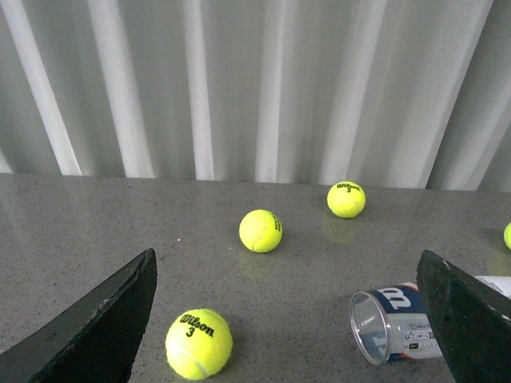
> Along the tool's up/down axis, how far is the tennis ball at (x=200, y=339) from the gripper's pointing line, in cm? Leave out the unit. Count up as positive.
-20.6
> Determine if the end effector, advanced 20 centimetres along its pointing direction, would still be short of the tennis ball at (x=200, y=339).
No.
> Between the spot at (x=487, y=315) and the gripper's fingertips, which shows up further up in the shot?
The gripper's fingertips.
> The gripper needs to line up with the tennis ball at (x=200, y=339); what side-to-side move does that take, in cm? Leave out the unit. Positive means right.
-6.2
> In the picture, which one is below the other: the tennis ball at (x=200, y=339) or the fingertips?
The tennis ball at (x=200, y=339).
